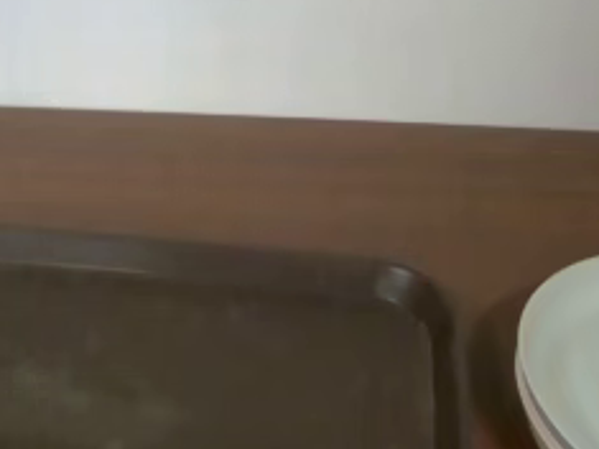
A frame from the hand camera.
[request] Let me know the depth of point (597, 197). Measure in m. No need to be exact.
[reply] 0.53 m
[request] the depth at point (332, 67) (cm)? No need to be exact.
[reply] 61 cm
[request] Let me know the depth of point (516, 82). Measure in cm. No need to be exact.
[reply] 61 cm
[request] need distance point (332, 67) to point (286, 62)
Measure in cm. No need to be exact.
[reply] 3 cm
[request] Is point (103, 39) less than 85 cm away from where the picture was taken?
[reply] yep
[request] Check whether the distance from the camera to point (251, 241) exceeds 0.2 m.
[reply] yep
